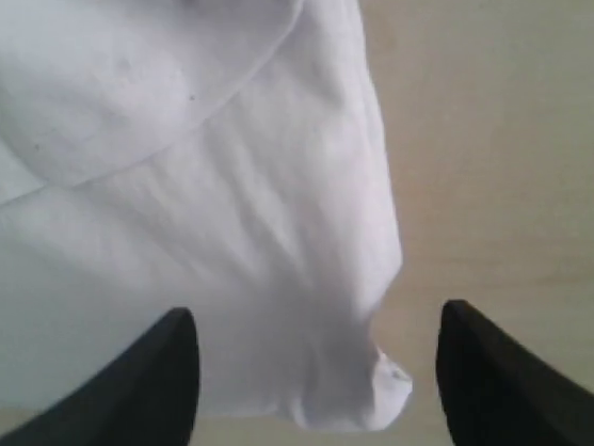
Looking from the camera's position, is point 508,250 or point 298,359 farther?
point 298,359

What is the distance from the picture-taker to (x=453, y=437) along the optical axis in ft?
0.366

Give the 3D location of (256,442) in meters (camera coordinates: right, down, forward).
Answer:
(-0.014, 0.077, 0.190)

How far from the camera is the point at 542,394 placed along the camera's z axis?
80mm

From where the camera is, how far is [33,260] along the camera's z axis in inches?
7.51

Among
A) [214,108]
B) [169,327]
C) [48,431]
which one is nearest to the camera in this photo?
[48,431]

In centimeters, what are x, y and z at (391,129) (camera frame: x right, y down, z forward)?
(2.3, -2.3, 12.8)

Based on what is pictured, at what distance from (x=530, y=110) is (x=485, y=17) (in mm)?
22

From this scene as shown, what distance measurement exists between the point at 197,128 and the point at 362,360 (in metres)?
0.081

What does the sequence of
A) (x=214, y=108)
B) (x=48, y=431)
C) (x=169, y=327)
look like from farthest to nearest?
(x=214, y=108) > (x=169, y=327) > (x=48, y=431)

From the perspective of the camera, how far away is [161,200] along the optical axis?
153 mm

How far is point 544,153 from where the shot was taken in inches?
4.58

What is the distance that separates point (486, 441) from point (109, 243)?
12.8 centimetres

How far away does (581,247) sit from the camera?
0.121 meters

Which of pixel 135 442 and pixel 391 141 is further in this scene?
pixel 391 141

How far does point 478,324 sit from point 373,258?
0.130 ft

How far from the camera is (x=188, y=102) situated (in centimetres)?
13.5

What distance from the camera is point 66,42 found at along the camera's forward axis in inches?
5.48

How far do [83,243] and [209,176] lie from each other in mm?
61

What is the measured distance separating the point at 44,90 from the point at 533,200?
13.1cm

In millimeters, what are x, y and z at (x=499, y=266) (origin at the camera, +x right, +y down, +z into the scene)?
(50, 11, 130)

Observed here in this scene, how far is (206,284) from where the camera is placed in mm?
164
